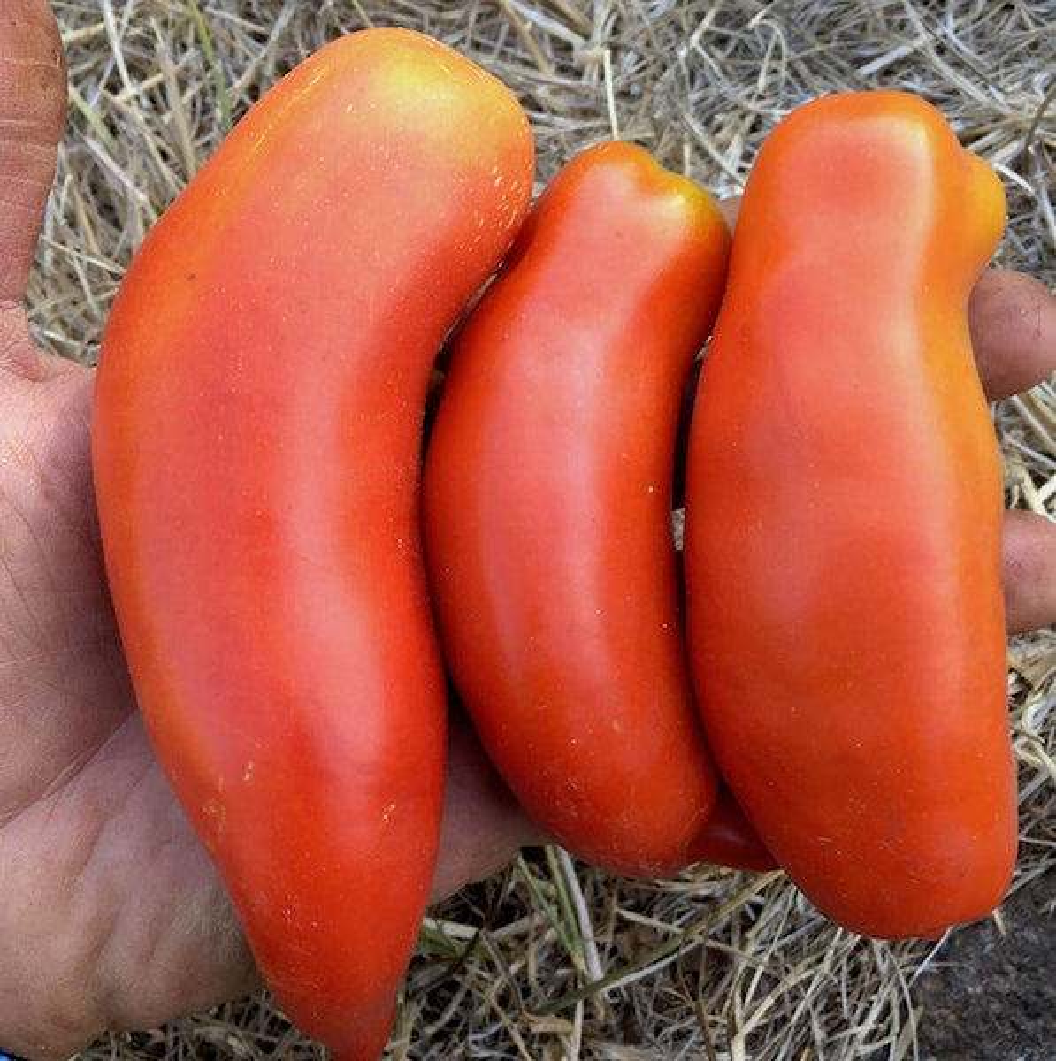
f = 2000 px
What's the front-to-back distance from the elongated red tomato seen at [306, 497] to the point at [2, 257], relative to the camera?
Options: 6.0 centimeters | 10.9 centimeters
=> 6.0 centimeters
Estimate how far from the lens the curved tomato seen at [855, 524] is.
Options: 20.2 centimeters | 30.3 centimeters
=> 30.3 centimeters
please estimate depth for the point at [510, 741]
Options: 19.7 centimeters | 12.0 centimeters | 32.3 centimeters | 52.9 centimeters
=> 32.3 centimeters
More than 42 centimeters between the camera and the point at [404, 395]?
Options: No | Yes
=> No
